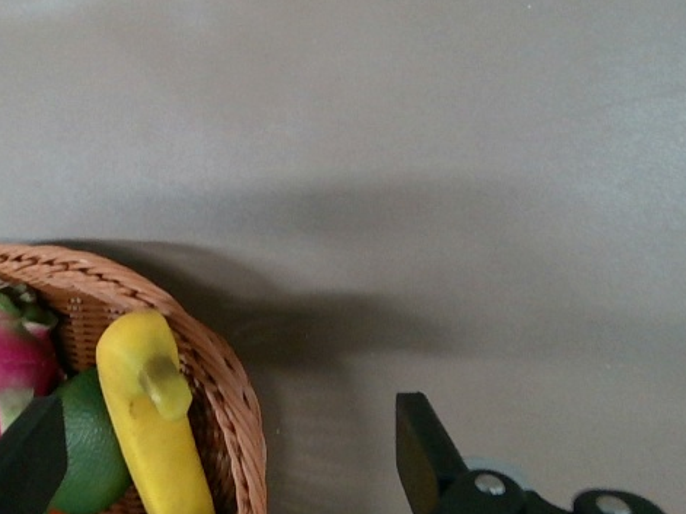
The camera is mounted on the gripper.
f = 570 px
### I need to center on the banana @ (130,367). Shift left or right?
My answer: left.

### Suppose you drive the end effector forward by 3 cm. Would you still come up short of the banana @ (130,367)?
yes

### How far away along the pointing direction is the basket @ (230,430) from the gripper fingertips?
10.6 cm.

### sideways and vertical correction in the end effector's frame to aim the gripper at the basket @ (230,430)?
The gripper should go 0.7 cm to the left and 6.5 cm down.

